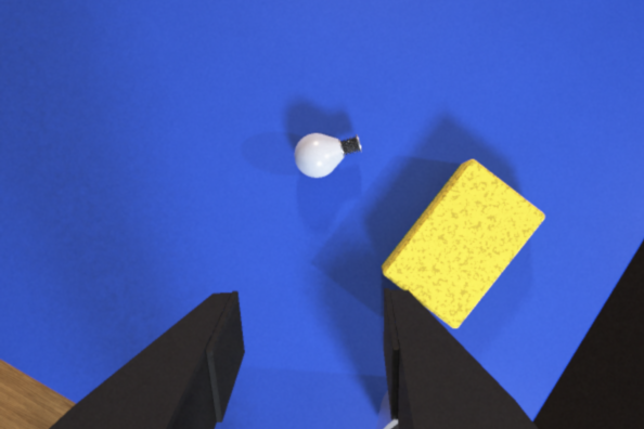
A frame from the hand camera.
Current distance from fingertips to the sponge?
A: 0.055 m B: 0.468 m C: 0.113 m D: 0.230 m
D: 0.230 m
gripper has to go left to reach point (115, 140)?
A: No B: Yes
B: Yes
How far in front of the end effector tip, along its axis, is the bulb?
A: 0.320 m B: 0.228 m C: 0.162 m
B: 0.228 m
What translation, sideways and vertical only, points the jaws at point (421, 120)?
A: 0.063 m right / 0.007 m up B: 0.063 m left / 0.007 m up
A: 0.063 m right / 0.007 m up
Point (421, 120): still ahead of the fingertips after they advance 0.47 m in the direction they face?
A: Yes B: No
B: No
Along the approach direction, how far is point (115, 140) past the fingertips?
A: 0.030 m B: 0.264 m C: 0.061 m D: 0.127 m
B: 0.264 m
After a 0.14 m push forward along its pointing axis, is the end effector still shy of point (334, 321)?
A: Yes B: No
A: Yes
